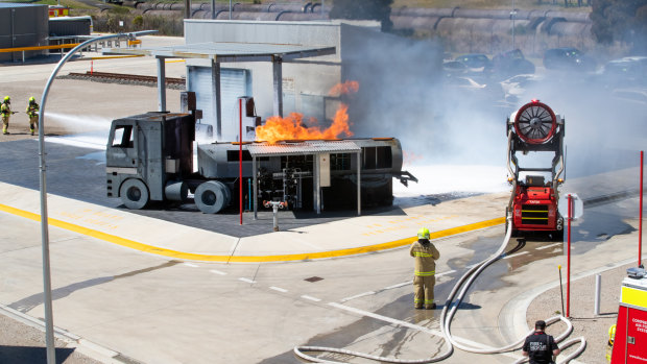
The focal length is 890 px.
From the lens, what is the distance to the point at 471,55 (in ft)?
171

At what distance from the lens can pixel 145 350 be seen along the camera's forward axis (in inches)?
545

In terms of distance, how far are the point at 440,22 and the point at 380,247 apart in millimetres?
22678

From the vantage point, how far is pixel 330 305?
1597 cm

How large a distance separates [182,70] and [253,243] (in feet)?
127

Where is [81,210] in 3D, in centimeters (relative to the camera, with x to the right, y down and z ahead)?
(-625, 73, 2308)

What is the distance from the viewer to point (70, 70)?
182 feet

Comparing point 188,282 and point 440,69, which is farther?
point 440,69

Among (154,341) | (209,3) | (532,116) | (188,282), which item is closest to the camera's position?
(154,341)

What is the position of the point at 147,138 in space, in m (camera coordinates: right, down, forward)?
(-4.39, -1.09, 22.25)

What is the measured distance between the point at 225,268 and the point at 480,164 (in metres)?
13.2

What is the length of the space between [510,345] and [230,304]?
5.26 m

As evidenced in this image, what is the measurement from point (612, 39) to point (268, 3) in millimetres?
21141

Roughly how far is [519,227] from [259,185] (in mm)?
6517

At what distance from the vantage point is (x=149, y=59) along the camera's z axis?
62.5 metres

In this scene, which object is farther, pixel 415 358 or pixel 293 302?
pixel 293 302

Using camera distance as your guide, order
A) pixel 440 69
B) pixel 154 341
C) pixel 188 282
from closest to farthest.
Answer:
pixel 154 341 → pixel 188 282 → pixel 440 69

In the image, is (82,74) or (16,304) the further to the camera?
(82,74)

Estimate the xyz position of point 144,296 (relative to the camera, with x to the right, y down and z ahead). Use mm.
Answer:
(-3321, 2130, 16547)

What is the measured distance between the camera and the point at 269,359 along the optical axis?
13492mm

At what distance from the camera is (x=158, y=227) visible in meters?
21.1

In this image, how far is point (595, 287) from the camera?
16.2 metres

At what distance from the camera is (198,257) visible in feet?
62.8
